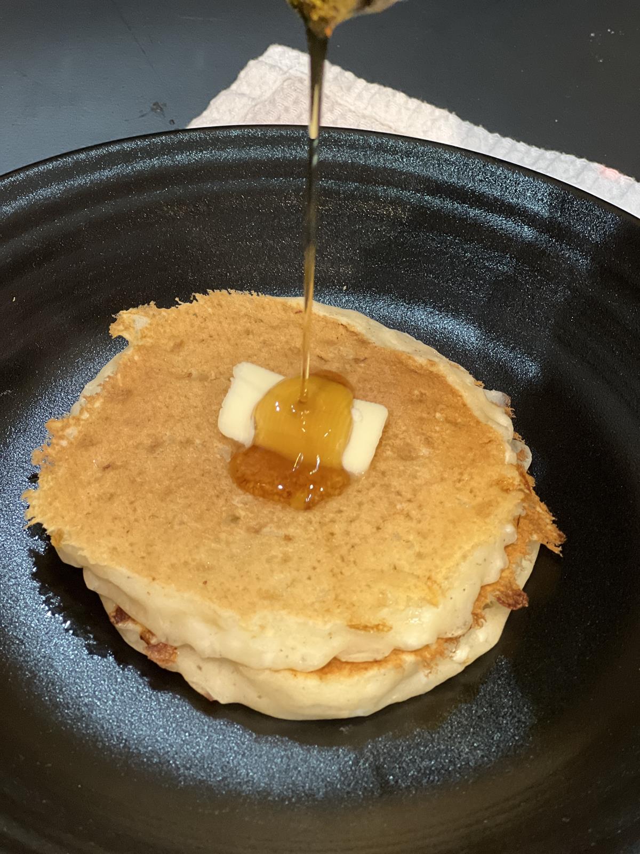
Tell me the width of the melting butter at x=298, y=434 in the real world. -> 39 millimeters
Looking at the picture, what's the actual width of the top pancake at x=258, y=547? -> 116 millimeters
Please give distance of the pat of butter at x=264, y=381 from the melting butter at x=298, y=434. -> 20 millimeters
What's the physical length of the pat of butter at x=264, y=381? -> 39 millimeters
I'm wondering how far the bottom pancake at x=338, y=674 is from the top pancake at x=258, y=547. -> 35 millimeters
